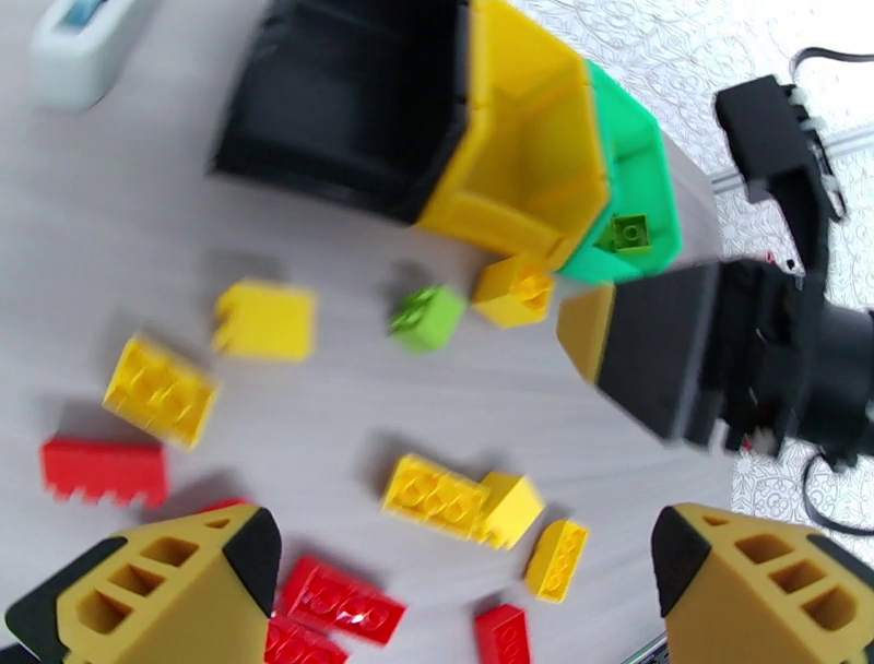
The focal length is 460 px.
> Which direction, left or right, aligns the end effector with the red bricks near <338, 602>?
left
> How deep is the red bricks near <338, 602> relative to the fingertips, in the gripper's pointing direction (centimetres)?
5.6 cm
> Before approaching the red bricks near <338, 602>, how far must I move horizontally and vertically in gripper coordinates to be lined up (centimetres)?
6.2 cm to the left, 14.0 cm down
